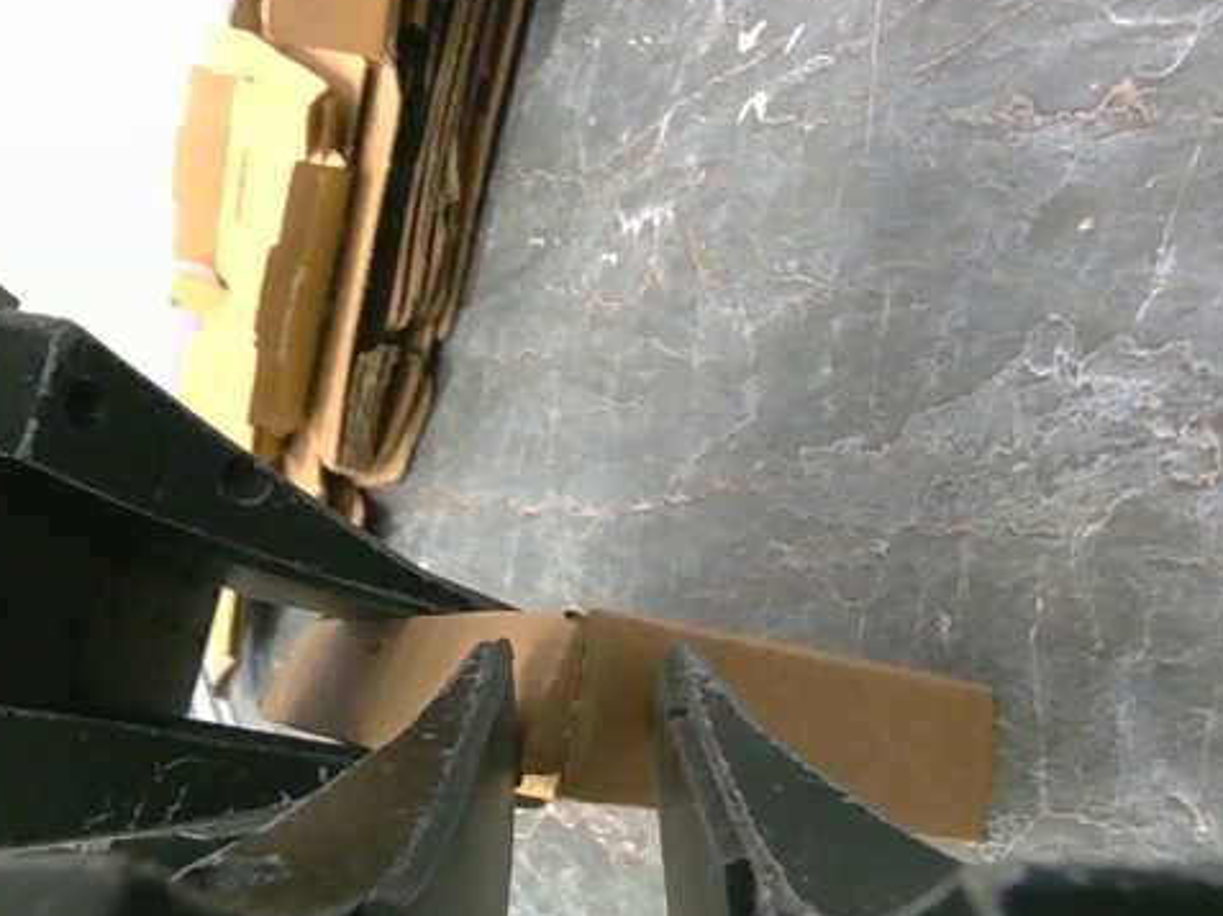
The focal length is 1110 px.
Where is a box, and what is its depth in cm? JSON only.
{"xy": [893, 727], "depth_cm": 17.3}
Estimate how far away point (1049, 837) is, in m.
0.17
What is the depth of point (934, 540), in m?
0.21
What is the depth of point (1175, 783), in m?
0.16
